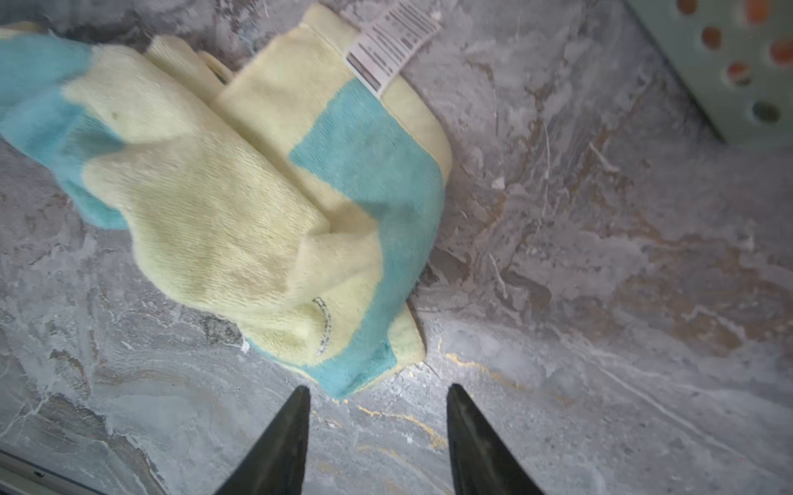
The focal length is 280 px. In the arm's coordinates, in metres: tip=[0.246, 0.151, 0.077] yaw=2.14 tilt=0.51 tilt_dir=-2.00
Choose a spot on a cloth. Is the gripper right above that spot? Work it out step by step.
Cloth: pixel (271, 181)
Going straight down, the gripper lands at: (406, 336)
Offset right in the image: about -0.073 m
Offset up in the image: about 0.080 m
Image right, in the arm's axes = (cos(yaw), sin(yaw)) = (cos(2.14), sin(2.14)) = (-0.539, 0.842)
Image up, in the arm's axes = (-sin(yaw), cos(yaw)) = (-0.842, -0.539)
Move = offset right * image right + offset up * image up = -0.073 * (-0.539, 0.842) + 0.080 * (-0.842, -0.539) = (-0.028, -0.105) m
Goal = tip + move = (0.246, 0.151) + (-0.028, -0.105) = (0.218, 0.046) m
Distance to move = sqrt((-0.028)^2 + (-0.105)^2) = 0.109 m
Lined up (within 0.02 m)? 0.109 >= 0.02, so no
